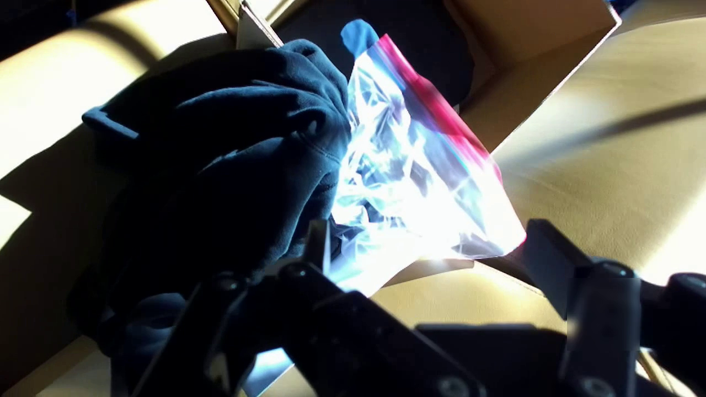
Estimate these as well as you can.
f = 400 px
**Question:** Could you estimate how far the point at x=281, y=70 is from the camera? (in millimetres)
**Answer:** 392 mm

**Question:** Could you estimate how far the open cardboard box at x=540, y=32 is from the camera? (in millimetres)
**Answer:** 645 mm

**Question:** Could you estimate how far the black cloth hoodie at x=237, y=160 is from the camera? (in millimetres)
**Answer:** 338 mm

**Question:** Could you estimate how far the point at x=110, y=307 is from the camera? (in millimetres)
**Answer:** 396 mm

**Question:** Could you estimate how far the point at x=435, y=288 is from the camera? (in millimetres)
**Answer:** 398 mm

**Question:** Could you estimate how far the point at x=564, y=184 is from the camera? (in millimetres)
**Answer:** 468 mm

